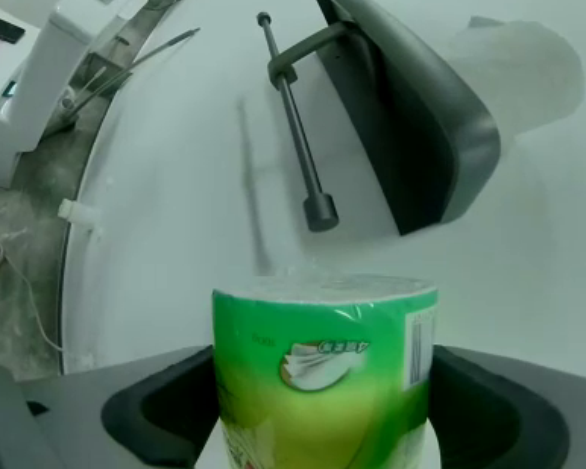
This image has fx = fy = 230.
1. In this picture, how far from the camera is pixel (521, 302)?
A: 5.5 centimeters
B: 10.3 centimeters
B
2. Identify the one closer to the camera: the roll at (321, 421) or pixel (334, 263).
A: pixel (334, 263)
B: the roll at (321, 421)
B
3. depth from camera for pixel (515, 252)
A: 5.7 centimeters
B: 21.9 centimeters
C: 43.0 centimeters
D: 11.2 centimeters
D
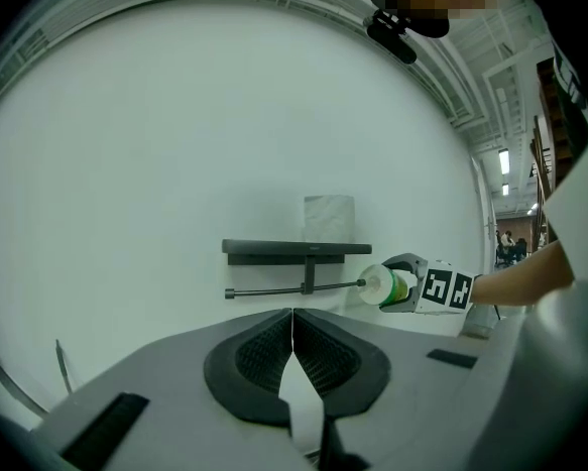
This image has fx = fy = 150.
4. In this picture, how far from the camera is pixel (276, 98)?
A: 15.9 centimeters
B: 33.5 centimeters
C: 23.1 centimeters
B
5. Identify the one closer to the camera: pixel (160, 148) or pixel (338, 121).
A: pixel (160, 148)
B: pixel (338, 121)
A
6. depth from camera for pixel (261, 319)
A: 8.7 centimeters
B: 19.0 centimeters
C: 41.5 centimeters
D: 4.0 centimeters
A
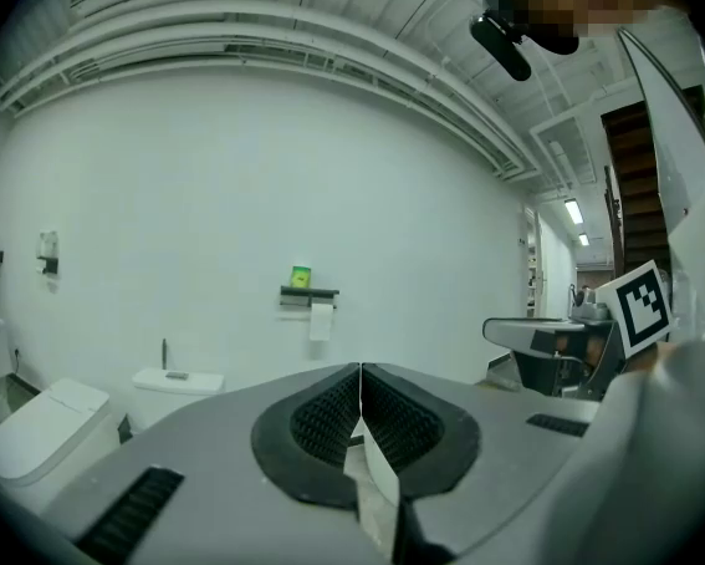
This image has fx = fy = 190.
7. In this picture, how far from the camera is the small green pack at (301, 276)?
A: 152.1 centimeters
B: 257.6 centimeters
C: 89.8 centimeters
C
8. Identify the one closer to the camera: pixel (428, 159) or pixel (223, 372).
A: pixel (223, 372)
B: pixel (428, 159)
A
9. depth from camera for pixel (423, 340)
A: 202.9 centimeters
B: 129.5 centimeters
C: 52.7 centimeters
D: 82.6 centimeters
B
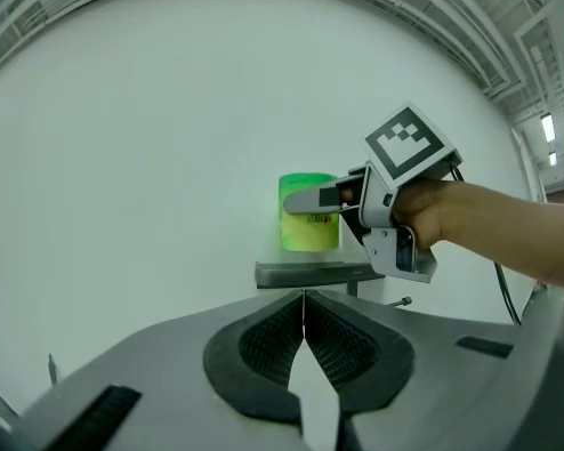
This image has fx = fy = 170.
10. In this picture, how far from the camera is the shelf at (307, 276)?
A: 22.4 centimeters
B: 43.6 centimeters
A
11. Identify the one closer to the camera: pixel (357, 252) or the green roll at (304, 228).
A: the green roll at (304, 228)
B: pixel (357, 252)
A
12. depth from camera for pixel (347, 149)
A: 16.5 centimeters
B: 7.6 centimeters
C: 35.7 centimeters
D: 77.0 centimeters
C
